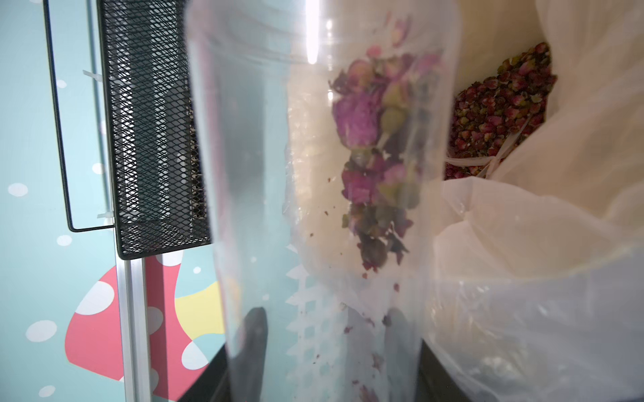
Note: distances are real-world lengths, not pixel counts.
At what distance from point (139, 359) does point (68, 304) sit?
0.402 feet

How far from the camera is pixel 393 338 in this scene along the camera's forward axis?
8.8cm

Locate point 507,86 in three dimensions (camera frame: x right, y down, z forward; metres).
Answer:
(0.217, -0.122, 0.269)

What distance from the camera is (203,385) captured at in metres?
0.058

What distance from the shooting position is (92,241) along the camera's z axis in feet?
1.065

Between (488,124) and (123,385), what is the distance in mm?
642

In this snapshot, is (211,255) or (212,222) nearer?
(212,222)

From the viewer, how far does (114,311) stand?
0.343 meters

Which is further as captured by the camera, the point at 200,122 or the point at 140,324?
the point at 140,324

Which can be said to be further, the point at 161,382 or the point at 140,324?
the point at 161,382

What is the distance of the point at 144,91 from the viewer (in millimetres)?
210

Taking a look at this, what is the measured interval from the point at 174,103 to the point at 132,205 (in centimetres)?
9.9

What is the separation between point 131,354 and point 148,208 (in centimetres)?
27.6

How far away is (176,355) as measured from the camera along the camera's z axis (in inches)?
15.52

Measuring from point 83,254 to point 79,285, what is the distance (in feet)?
0.136

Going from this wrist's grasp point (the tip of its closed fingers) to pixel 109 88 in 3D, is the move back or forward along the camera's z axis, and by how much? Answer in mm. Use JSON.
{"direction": "forward", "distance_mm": 100}

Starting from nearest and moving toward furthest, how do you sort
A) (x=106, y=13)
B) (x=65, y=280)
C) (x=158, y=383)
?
1. (x=106, y=13)
2. (x=65, y=280)
3. (x=158, y=383)

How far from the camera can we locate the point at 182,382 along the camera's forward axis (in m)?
0.402

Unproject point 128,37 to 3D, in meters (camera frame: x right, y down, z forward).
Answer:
(-0.177, -0.132, 0.202)

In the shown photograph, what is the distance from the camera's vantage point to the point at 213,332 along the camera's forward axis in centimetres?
42.5

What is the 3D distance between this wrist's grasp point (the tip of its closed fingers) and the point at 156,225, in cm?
20.6

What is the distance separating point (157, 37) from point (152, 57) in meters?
0.019

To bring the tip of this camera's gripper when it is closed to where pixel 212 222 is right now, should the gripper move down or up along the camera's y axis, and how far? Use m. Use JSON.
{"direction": "up", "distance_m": 0.022}

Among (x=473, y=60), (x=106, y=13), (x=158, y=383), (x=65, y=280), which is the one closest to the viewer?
(x=106, y=13)

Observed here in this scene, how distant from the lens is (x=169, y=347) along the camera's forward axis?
387mm

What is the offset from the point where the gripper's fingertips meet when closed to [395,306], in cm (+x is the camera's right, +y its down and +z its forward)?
(3.2, -0.2, 0.9)

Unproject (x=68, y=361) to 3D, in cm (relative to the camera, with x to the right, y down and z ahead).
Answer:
(-36.5, 22.1, 32.0)
